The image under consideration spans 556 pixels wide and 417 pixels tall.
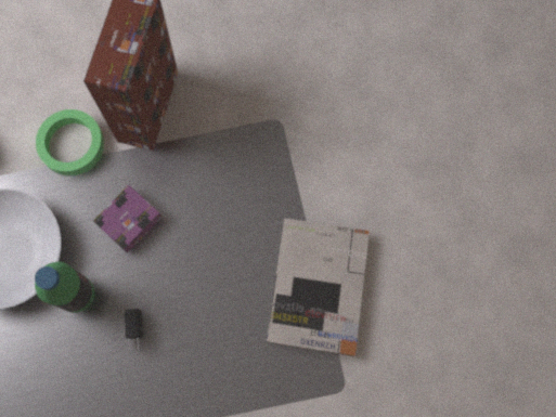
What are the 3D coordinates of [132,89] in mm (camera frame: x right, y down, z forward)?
(-191, -157, 859)

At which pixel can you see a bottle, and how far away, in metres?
[64, 287], 0.870 metres

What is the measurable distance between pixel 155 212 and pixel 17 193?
0.707 feet

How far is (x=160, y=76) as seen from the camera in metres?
0.985

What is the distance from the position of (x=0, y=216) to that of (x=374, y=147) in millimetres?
599

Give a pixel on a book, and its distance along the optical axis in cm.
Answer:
(319, 287), 98.2 cm

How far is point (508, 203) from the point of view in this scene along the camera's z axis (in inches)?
41.22

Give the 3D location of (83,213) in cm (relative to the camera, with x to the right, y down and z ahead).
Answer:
(-30.6, 0.9, 102.0)

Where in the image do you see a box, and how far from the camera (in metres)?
(133,68), 0.848 metres

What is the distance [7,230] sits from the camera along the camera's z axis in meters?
1.005

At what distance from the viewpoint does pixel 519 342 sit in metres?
0.991

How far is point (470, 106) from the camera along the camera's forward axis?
1088mm

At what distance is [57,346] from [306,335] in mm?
370

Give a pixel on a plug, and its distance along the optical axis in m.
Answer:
(133, 326), 0.944 m

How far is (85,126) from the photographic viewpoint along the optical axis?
3.472 feet

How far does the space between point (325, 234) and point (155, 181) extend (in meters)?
0.280

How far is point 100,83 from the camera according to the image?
2.760 ft

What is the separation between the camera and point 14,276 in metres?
0.986
